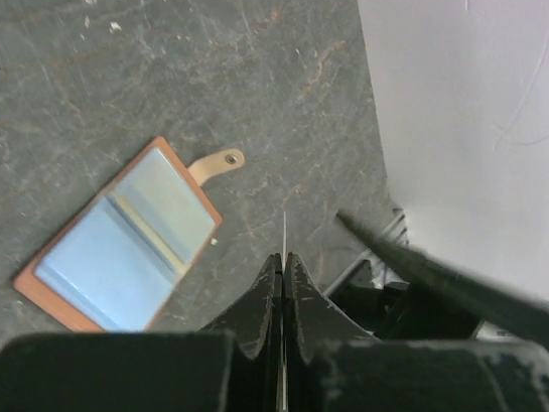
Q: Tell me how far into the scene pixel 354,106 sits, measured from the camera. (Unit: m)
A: Somewhere near 0.653 metres.
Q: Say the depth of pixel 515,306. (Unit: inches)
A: About 6.8 inches from the camera.
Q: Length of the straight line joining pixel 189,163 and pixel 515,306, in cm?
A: Best guess: 28.8 centimetres.
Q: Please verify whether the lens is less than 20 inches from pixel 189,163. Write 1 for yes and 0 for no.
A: 1
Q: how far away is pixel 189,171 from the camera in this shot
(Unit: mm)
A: Looks like 370 millimetres.
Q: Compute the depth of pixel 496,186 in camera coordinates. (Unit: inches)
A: I'd estimate 27.2 inches.
